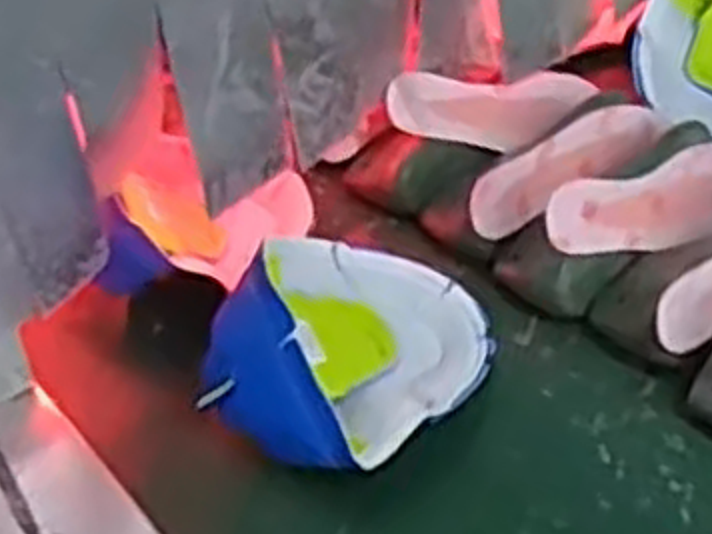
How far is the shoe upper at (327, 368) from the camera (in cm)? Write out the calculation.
Opposite edges: (203, 355), (494, 353)
Actual size ≈ 20.0 cm
Size in the image = √((494 - 203)² + (355 - 353)²) = 291 px
Focal length ≈ 1240 px
Depth = focal length × actual size / size in the image = 1240 × 20.0 / 291 = 85.2 cm
